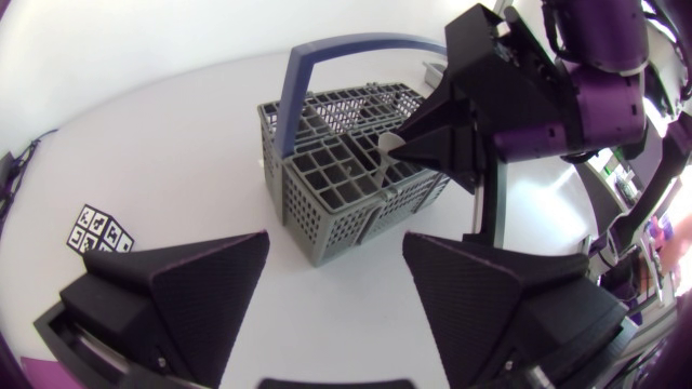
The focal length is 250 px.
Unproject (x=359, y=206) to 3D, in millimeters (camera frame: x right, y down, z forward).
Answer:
(18, 23, 181)

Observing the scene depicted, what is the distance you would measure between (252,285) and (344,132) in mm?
169

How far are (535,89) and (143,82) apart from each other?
68.5 centimetres

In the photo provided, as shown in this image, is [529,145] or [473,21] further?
[529,145]

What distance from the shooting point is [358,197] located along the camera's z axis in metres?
0.186

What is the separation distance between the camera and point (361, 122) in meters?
0.249

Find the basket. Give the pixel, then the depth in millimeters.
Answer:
[346,184], 190 millimeters

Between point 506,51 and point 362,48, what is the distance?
4.07 inches

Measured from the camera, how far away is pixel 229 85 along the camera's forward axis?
0.466 meters

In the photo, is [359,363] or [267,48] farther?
[267,48]

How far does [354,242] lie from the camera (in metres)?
0.260

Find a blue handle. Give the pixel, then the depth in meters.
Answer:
(324, 54), 0.145 meters

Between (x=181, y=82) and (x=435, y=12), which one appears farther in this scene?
(x=435, y=12)

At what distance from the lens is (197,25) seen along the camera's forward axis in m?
0.425

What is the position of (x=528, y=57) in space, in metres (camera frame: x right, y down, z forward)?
(0.088, -0.054, 0.077)

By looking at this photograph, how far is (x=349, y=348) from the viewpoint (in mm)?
205

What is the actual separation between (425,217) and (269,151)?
9.06 inches

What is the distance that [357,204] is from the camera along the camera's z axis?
181 mm

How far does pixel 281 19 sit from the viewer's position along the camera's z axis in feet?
1.787
